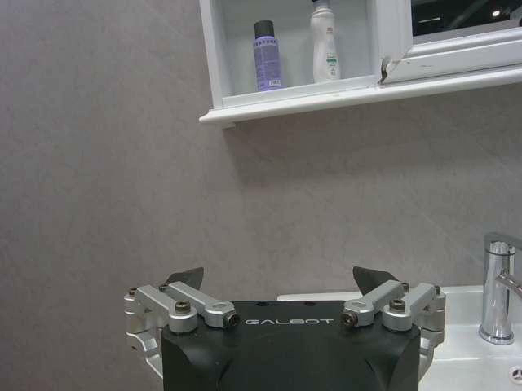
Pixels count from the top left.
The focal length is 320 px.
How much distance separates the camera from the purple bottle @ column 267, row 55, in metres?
0.561 metres
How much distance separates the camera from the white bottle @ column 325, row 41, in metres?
0.566 metres
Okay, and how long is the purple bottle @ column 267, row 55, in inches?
4.8 inches
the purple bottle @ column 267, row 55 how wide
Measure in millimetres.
43 millimetres
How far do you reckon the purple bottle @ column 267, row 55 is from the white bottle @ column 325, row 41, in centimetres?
10.7 centimetres
